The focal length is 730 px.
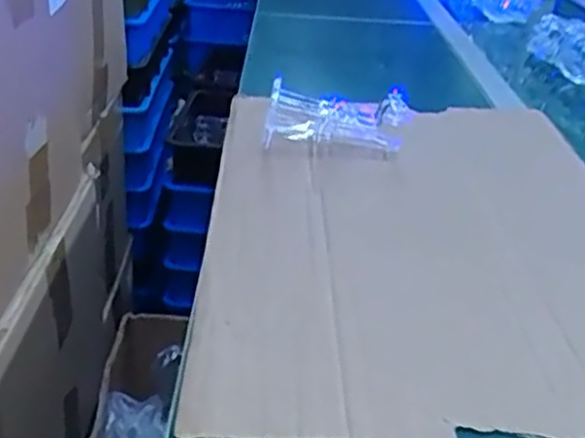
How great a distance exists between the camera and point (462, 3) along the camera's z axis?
157.5 centimetres

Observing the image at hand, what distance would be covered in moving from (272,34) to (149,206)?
0.43m

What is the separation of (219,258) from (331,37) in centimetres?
69.5

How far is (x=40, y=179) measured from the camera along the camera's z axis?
71.8cm

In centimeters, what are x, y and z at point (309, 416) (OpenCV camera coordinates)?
(0.9, 10.3, 37.8)

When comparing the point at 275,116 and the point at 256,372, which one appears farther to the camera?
the point at 275,116

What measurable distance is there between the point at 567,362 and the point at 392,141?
10.10 inches

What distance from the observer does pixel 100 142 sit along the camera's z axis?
109.8 centimetres

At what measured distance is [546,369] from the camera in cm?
66.6

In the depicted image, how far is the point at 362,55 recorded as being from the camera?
1066 millimetres

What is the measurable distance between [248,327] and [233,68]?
1.24 meters

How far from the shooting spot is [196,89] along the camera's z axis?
4.773ft

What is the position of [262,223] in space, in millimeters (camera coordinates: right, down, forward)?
(-24, 3, 571)

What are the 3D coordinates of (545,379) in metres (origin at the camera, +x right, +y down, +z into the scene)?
(0.233, 0.148, 0.667)

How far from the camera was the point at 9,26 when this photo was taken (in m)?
0.60

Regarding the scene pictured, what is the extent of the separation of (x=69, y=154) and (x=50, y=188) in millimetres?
79

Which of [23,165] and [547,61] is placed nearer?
[23,165]

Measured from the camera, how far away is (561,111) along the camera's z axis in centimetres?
100.2

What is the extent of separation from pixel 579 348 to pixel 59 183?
54.4 cm

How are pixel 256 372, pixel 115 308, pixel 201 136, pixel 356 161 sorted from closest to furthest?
pixel 256 372, pixel 356 161, pixel 115 308, pixel 201 136

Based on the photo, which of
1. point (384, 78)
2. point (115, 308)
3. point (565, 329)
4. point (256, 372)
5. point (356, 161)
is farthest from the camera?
point (115, 308)

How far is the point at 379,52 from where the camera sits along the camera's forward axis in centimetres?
105.3

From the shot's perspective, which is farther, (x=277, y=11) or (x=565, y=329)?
(x=277, y=11)
